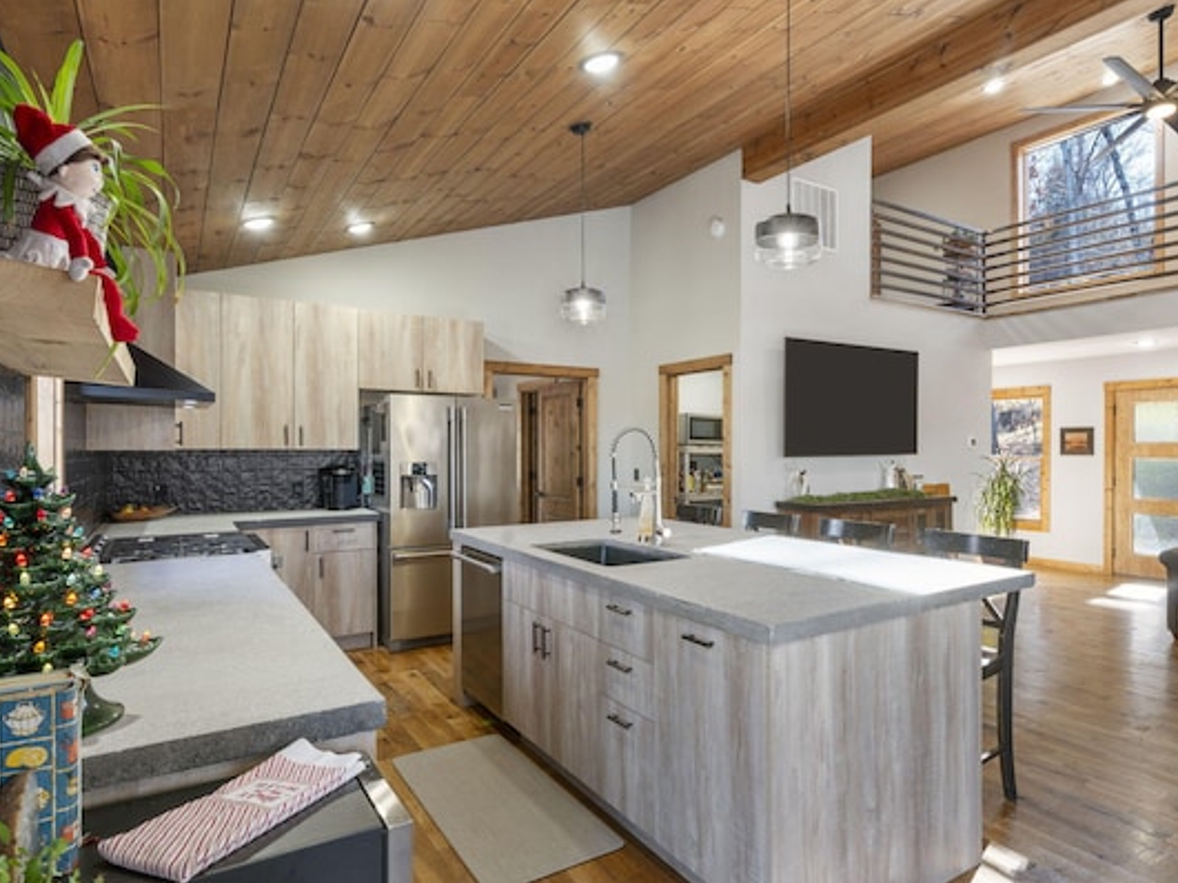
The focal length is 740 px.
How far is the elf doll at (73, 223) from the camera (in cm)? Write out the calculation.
Endpoints: (70, 124), (114, 341)
Physical size: about 28.3 cm
Apparent size = sqrt((114 - 70)^2 + (341 - 124)^2) = 221 px
Depth = focal length * physical size / apparent size = 740 * 28.3 / 221 = 94.8 cm
